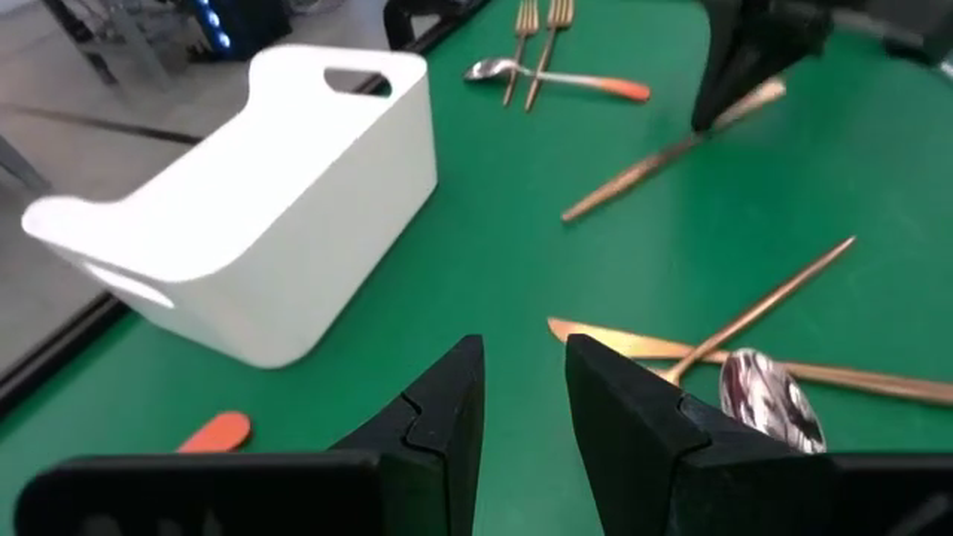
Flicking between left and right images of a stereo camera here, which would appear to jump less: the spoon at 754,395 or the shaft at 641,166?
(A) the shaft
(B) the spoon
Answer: A
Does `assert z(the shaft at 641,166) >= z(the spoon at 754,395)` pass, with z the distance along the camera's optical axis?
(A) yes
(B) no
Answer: A
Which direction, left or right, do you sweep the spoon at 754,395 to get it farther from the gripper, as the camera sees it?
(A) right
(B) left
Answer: A
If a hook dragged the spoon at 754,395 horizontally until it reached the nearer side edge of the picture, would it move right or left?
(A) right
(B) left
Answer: A
